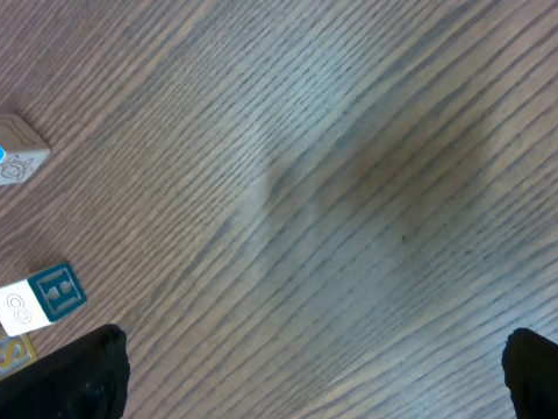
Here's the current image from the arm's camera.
**Question:** Exercise: find the lateral displacement from the fingertips to the blue-faced cube @ (0, 147).
**Answer:** Left: 17.7 centimetres.

**Question:** find the forward offset of the blue-faced cube @ (0, 147) from the fingertips along the gripper's axis
**Answer:** 12.5 centimetres.

**Question:** which way in the cam pic up or down so the jaws face the blue-faced cube @ (0, 147)
**Answer:** Up.

